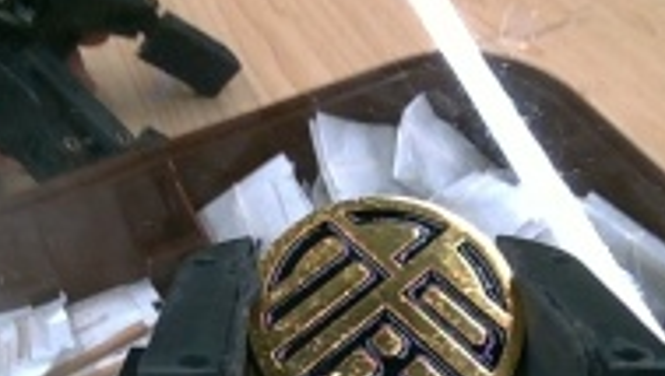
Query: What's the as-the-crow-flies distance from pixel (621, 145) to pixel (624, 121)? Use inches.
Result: 4.0
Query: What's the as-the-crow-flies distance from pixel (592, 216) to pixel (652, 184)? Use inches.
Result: 0.7
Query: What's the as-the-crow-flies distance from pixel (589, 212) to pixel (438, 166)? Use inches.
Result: 2.0
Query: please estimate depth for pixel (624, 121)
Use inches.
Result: 13.2
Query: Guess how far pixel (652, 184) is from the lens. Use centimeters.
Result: 22.9
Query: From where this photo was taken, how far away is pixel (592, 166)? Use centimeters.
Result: 24.5
